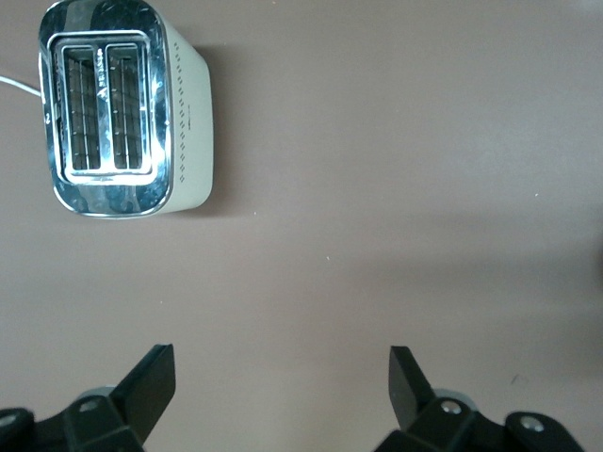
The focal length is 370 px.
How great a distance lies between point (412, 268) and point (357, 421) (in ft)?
0.931

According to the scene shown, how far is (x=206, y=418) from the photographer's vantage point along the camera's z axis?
2.121 feet

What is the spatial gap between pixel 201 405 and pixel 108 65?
0.552 metres

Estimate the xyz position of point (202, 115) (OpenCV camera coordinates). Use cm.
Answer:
(-14.6, -16.4, 51.9)

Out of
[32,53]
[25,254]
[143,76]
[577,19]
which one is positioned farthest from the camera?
[25,254]

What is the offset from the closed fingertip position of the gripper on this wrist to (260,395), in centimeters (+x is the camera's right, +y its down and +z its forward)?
(-6.6, 22.8, 47.1)

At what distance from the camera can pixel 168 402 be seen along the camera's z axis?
0.146 m

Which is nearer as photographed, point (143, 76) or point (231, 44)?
point (143, 76)

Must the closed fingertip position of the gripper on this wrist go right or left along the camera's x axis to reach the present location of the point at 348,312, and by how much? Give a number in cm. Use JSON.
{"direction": "right", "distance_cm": 8.3}

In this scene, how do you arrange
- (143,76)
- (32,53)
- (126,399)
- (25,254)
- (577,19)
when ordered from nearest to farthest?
(126,399) < (143,76) < (577,19) < (32,53) < (25,254)

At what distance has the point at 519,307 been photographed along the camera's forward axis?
588 mm

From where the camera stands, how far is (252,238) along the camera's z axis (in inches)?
23.74

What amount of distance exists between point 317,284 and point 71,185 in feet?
1.228

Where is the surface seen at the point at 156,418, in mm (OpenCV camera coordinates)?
(-55, 71, 135)

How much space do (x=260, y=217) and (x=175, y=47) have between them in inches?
10.66

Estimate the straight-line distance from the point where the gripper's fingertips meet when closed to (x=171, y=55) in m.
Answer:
0.399

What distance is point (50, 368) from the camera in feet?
2.146

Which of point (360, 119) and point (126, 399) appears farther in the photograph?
point (360, 119)

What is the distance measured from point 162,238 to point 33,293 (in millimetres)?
261

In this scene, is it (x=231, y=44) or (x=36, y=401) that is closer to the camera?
(x=231, y=44)

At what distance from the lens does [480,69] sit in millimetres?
550

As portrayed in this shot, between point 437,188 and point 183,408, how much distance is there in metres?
0.578

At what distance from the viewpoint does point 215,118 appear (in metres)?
0.584

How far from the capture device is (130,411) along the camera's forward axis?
4.59 inches

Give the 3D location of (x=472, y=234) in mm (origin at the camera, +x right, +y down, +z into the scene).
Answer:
(268, 8, 580)

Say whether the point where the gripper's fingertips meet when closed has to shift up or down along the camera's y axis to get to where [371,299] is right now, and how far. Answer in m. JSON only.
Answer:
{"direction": "down", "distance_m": 0.053}

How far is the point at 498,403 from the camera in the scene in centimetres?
60.9
